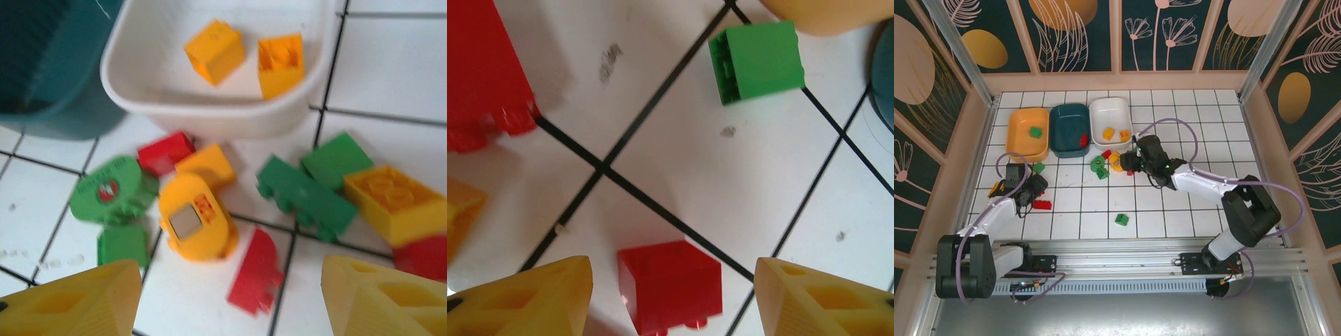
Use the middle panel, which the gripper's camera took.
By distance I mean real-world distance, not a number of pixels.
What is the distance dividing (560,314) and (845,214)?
165mm

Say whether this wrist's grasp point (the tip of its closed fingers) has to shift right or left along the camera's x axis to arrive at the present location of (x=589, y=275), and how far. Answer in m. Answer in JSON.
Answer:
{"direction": "left", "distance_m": 0.028}

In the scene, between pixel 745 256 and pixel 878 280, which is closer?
pixel 745 256

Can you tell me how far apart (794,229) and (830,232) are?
29 millimetres

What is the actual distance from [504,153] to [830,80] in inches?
6.69

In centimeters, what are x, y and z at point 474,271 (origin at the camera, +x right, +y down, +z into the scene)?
(-7.0, 3.6, 9.8)

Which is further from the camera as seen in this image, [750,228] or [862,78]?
[862,78]

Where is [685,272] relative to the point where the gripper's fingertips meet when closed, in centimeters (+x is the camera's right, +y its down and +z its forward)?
(0.4, 0.1, 0.1)

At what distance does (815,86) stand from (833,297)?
122 millimetres

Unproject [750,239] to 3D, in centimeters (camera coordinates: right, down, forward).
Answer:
(4.2, 3.5, 14.1)

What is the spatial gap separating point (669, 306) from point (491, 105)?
8.1 centimetres

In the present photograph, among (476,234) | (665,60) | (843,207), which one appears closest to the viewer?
(476,234)

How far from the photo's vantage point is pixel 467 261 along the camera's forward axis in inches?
3.81

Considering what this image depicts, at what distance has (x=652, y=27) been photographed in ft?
0.39

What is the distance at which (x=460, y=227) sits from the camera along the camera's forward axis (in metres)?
0.09

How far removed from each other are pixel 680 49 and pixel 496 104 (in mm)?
81

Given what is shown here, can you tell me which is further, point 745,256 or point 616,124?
point 745,256

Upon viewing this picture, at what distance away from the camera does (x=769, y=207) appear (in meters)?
0.14

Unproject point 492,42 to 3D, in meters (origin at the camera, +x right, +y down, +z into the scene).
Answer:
(-0.046, -0.033, 0.072)

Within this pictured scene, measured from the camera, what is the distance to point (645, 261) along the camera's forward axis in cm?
10.6

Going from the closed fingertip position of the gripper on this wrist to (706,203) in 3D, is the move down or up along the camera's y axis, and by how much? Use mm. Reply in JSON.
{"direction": "up", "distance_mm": 18}

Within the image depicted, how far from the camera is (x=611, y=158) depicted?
0.11 meters

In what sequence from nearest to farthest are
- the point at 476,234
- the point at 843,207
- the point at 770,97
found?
the point at 476,234, the point at 770,97, the point at 843,207

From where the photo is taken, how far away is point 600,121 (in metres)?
0.11

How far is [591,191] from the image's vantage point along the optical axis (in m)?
0.11

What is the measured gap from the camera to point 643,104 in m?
0.12

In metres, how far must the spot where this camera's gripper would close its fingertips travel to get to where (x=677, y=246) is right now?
0.03
